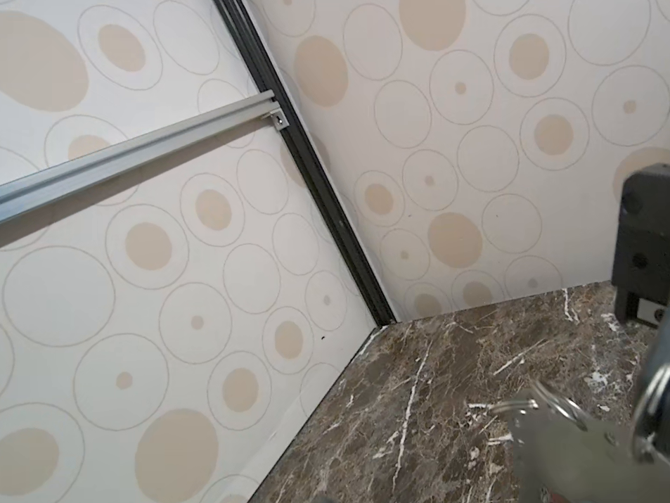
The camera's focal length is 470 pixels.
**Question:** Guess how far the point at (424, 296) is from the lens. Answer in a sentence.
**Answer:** The z-distance from the camera to the point at (424, 296) is 91.8 centimeters.

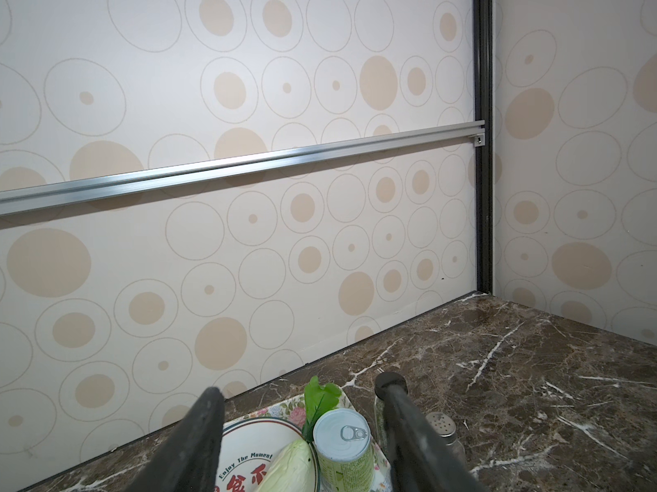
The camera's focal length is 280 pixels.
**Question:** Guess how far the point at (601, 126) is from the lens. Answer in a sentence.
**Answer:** The z-distance from the camera to the point at (601, 126) is 61.4 centimeters.

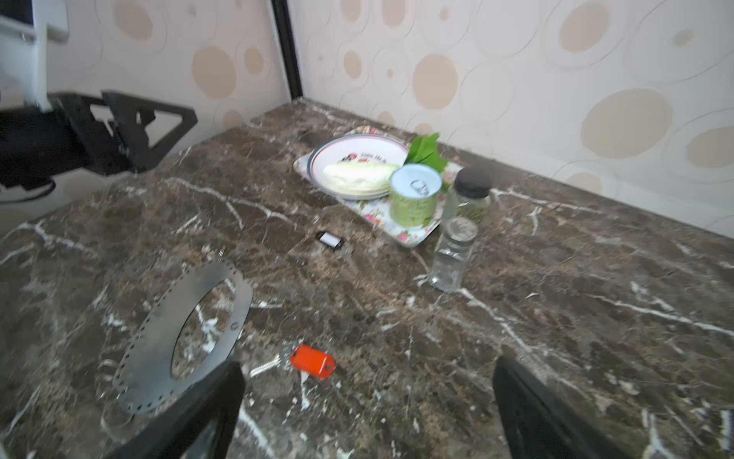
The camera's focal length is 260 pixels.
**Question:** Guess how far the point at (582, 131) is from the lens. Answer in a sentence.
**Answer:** The z-distance from the camera to the point at (582, 131) is 45.1 centimeters.

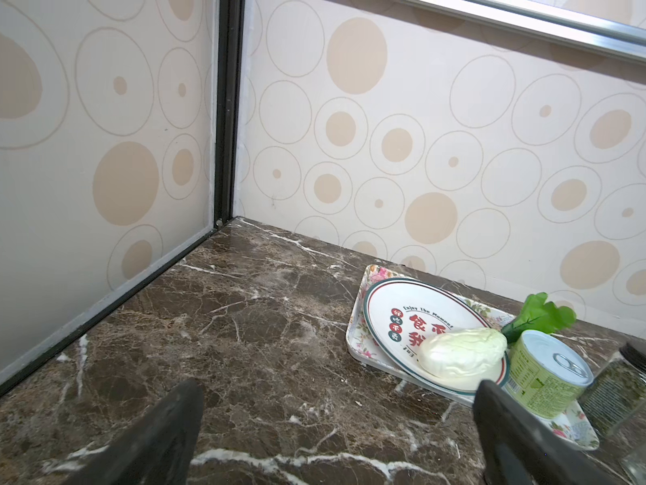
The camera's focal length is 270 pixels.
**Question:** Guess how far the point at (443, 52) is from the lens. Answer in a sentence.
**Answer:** The z-distance from the camera to the point at (443, 52) is 44.3 centimeters.

